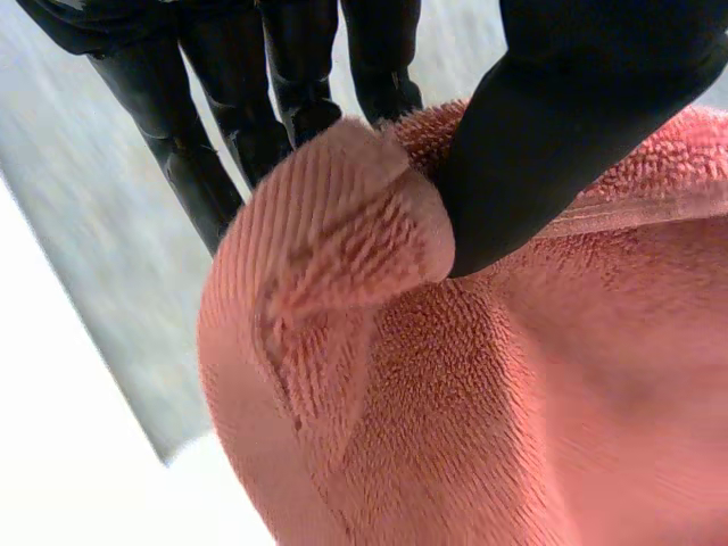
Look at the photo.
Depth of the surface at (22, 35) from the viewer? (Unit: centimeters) Its depth is about 57.3 centimeters.
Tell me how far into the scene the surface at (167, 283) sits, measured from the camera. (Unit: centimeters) I'd estimate 66.4 centimeters.
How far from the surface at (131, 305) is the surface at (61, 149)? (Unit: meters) That's roughly 0.234 meters.
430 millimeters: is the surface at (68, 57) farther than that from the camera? Yes
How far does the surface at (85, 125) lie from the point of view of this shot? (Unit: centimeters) I'd estimate 60.9 centimeters.
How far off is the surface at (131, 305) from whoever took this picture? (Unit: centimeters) Roughly 65.8 centimeters from the viewpoint.
